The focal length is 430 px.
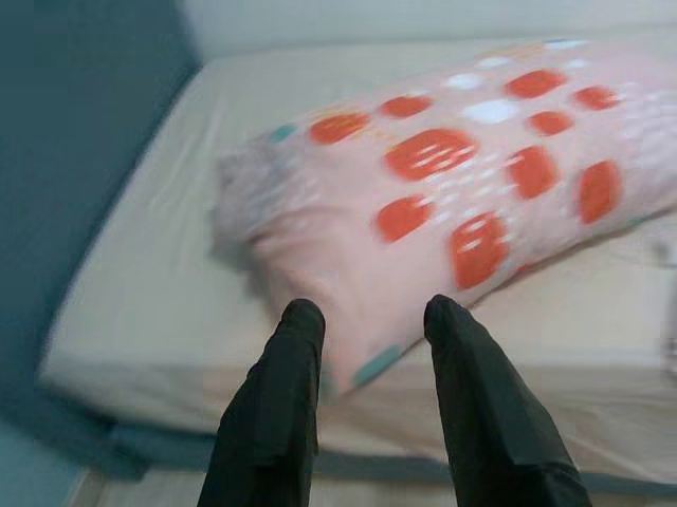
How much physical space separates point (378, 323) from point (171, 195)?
0.49 m

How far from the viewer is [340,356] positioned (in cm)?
39.2

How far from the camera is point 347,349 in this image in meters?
0.39

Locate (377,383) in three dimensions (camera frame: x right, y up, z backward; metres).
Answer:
(0.038, -0.142, -0.469)

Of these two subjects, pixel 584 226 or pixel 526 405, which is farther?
pixel 584 226

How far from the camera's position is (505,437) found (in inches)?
2.48

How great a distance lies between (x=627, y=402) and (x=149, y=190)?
2.435ft

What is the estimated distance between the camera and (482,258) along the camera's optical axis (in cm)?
41.5

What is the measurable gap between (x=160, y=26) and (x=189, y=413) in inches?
30.03

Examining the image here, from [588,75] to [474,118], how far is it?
174mm

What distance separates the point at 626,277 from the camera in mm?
524

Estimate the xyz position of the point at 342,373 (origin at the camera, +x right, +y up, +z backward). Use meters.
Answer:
(0.000, -0.109, -0.392)

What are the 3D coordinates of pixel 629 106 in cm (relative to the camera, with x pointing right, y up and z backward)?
(33.3, 17.0, -49.7)

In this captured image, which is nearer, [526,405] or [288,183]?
[526,405]

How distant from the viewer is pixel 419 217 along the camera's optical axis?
41.1 cm

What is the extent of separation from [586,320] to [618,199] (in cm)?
14.0

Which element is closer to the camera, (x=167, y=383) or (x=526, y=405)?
(x=526, y=405)

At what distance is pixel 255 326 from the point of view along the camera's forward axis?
51.8 cm

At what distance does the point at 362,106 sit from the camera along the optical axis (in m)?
0.53

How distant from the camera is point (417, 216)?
412 millimetres

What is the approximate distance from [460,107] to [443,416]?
1.572 ft
